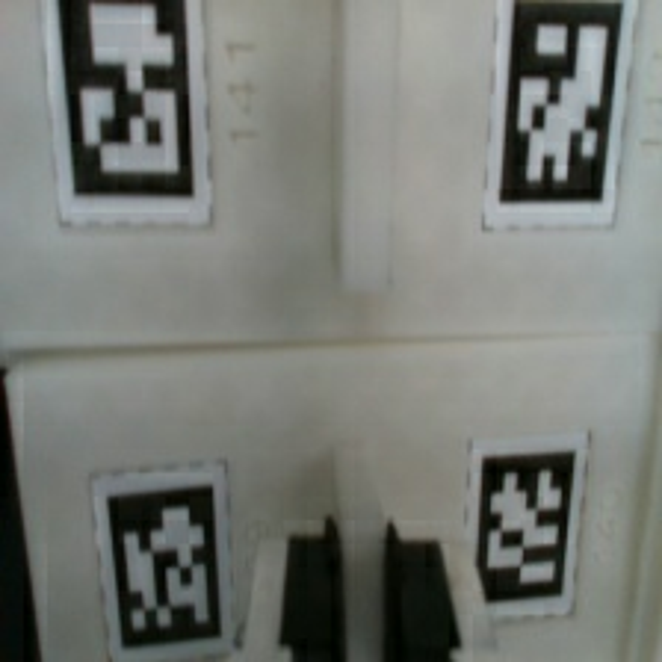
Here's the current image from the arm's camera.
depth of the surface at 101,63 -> approx. 0.075 meters
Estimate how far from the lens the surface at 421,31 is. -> approx. 0.078 meters
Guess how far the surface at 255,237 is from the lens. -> approx. 0.082 meters
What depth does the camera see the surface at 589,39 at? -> approx. 0.081 meters
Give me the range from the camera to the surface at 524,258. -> approx. 0.088 meters
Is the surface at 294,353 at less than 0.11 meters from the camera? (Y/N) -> Y
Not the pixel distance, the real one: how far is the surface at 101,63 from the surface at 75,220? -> approx. 0.016 meters
